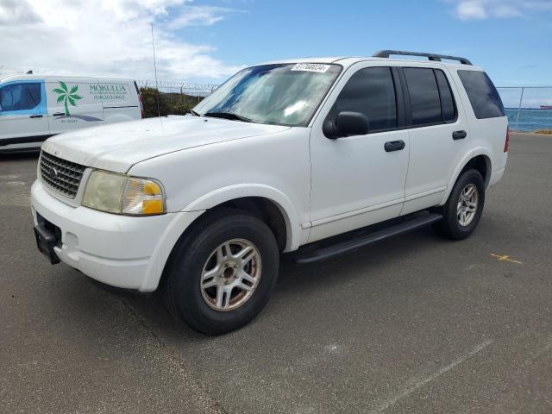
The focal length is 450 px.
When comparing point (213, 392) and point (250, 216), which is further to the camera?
point (250, 216)

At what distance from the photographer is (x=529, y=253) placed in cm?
472

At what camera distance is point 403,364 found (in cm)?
272

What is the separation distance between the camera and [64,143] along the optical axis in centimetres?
316

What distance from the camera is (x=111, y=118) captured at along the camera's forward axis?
12.3 m

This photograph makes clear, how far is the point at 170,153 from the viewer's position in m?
2.68

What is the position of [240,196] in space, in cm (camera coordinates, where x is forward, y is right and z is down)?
(290, -23, -7)

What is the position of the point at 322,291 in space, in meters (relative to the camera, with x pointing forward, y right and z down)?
(3.74, 0.38, 0.69)

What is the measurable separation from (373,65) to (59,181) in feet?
8.72

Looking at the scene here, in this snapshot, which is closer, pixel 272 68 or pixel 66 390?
pixel 66 390

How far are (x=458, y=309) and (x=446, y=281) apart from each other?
0.53m

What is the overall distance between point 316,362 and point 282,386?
31 cm

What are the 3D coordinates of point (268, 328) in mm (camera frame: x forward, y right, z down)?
(3141, -51, 842)

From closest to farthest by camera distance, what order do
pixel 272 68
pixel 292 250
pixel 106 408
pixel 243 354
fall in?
1. pixel 106 408
2. pixel 243 354
3. pixel 292 250
4. pixel 272 68

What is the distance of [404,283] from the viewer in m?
3.91

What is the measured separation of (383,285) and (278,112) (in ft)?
5.59

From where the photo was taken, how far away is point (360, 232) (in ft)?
13.2

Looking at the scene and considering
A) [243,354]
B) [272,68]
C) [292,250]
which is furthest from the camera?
[272,68]

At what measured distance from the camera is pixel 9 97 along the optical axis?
413 inches

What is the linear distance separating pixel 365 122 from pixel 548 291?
85.8 inches

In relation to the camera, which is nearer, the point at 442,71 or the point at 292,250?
the point at 292,250

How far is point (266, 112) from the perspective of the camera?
358cm

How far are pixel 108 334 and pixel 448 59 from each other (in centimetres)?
442
